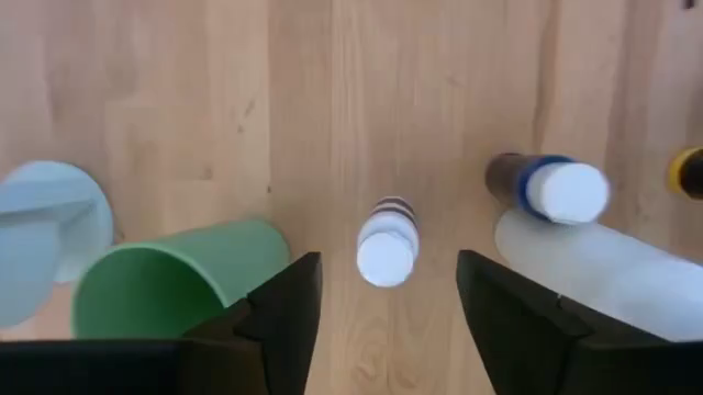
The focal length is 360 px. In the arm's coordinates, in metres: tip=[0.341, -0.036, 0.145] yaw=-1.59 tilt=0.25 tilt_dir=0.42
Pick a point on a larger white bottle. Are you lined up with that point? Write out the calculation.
Larger white bottle: pixel (635, 283)
Where the gripper would land: (390, 224)
Gap right in the picture ≈ 0.088 m
Gap up in the picture ≈ -0.013 m
Picture right, in the arm's axes = (cos(yaw), sin(yaw)) = (cos(-1.59), sin(-1.59)) = (-0.019, -1.000)
Picture up, in the arm's axes = (-sin(yaw), cos(yaw)) = (1.000, -0.019)
Move = gap right × picture right + gap up × picture up = 0.088 × (-0.019, -1.000) + (-0.013) × (1.000, -0.019) = (-0.015, -0.088) m
Target = tip + move = (0.341, -0.036) + (-0.015, -0.088) = (0.326, -0.124) m
Length of the move = √((-0.015)² + (-0.088)²) = 0.089 m
Lined up (within 0.02 m)? 0.089 ≥ 0.02, so no
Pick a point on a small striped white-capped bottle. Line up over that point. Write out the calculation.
Small striped white-capped bottle: pixel (389, 237)
Where the gripper would land: (390, 224)
Gap right in the picture ≈ 0.000 m
Gap up in the picture ≈ -0.004 m
Picture right, in the arm's axes = (cos(yaw), sin(yaw)) = (cos(-1.59), sin(-1.59)) = (-0.019, -1.000)
Picture up, in the arm's axes = (-sin(yaw), cos(yaw)) = (1.000, -0.019)
Move = gap right × picture right + gap up × picture up = 0.000 × (-0.019, -1.000) + (-0.004) × (1.000, -0.019) = (-0.004, 0.000) m
Target = tip + move = (0.341, -0.036) + (-0.004, 0.000) = (0.337, -0.036) m
Length of the move = √((-0.004)² + 0.000²) = 0.004 m
Already lined up (within 0.02 m)? 0.004 < 0.02, so yes
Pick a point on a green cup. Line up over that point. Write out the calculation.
Green cup: pixel (162, 283)
Where the gripper would land: (390, 224)
Gap right in the picture ≈ -0.132 m
Gap up in the picture ≈ -0.040 m
Picture right, in the arm's axes = (cos(yaw), sin(yaw)) = (cos(-1.59), sin(-1.59)) = (-0.019, -1.000)
Picture up, in the arm's axes = (-sin(yaw), cos(yaw)) = (1.000, -0.019)
Move = gap right × picture right + gap up × picture up = -0.132 × (-0.019, -1.000) + (-0.040) × (1.000, -0.019) = (-0.037, 0.133) m
Target = tip + move = (0.341, -0.036) + (-0.037, 0.133) = (0.304, 0.097) m
Length of the move = √((-0.037)² + 0.133²) = 0.138 m
Already lined up (within 0.02 m)? 0.138 ≥ 0.02, so no
